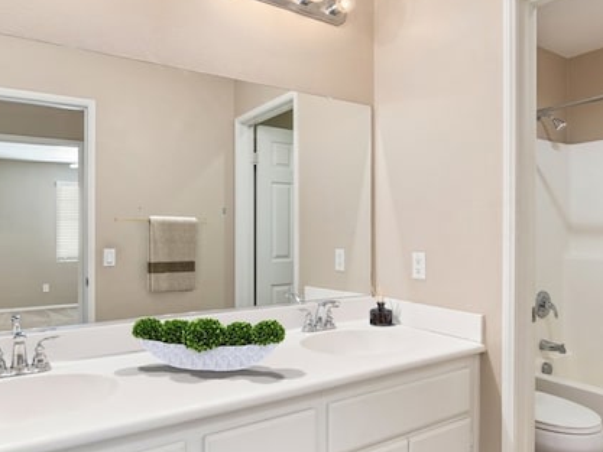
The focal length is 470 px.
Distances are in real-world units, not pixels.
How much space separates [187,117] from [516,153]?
1214 mm

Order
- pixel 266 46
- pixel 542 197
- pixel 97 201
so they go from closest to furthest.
1. pixel 97 201
2. pixel 266 46
3. pixel 542 197

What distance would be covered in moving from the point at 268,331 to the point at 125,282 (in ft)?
1.99

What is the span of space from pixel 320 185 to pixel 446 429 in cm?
111

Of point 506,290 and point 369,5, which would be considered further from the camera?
point 369,5

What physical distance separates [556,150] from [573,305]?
3.21ft

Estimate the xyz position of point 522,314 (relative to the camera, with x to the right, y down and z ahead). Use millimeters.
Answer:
(788, 314, 1690)

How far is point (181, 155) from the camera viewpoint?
68.9 inches

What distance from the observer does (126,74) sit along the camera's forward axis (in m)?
1.62

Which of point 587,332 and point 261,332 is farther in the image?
point 587,332

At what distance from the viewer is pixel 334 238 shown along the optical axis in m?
2.18

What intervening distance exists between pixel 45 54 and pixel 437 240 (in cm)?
159

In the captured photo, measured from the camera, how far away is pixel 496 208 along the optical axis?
1.72 metres

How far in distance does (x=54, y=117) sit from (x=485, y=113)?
1527 mm

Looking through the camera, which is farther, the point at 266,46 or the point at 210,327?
the point at 266,46

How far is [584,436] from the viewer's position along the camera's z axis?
197cm

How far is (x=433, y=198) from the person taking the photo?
1963 millimetres

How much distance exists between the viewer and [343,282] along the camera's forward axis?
86.0 inches

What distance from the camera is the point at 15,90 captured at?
1.43m

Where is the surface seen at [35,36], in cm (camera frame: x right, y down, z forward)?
(-85, -60, 145)

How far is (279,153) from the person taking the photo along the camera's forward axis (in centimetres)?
201

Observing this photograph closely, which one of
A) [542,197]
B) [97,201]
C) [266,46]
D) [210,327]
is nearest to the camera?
[210,327]

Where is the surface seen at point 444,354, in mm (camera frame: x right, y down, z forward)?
(489, 440, 1616)
